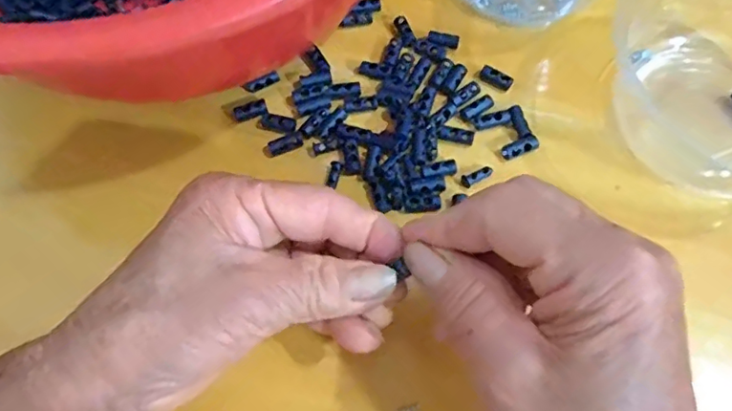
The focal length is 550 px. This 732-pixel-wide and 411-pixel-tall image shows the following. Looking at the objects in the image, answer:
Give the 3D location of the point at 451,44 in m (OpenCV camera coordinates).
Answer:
(0.049, -0.093, 0.315)

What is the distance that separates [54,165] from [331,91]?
0.515 feet

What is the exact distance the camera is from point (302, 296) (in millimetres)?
193

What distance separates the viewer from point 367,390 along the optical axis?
0.245m

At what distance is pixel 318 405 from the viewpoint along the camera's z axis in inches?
9.61

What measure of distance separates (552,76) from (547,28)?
0.113 feet

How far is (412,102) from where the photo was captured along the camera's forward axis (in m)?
0.297

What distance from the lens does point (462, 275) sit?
0.190 meters

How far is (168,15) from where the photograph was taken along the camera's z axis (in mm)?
183

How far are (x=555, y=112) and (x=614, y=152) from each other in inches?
1.46

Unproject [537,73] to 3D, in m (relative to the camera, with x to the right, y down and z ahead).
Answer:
(0.097, -0.075, 0.308)

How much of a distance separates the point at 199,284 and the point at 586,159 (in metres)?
0.207

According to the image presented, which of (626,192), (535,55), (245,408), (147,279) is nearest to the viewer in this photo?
(147,279)

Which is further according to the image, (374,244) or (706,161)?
(706,161)

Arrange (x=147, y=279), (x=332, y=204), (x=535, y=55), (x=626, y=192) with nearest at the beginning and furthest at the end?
(x=147, y=279) < (x=332, y=204) < (x=626, y=192) < (x=535, y=55)

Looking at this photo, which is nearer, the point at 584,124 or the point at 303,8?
the point at 303,8

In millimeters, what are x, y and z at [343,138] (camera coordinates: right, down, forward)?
(-12, -36, 292)

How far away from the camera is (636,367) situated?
0.149m

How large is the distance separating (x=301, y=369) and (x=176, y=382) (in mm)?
75

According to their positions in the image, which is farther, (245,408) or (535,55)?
(535,55)

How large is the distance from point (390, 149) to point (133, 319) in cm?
15.6

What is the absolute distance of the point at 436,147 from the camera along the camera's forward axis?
0.941 ft

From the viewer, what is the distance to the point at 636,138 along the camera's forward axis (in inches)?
11.39
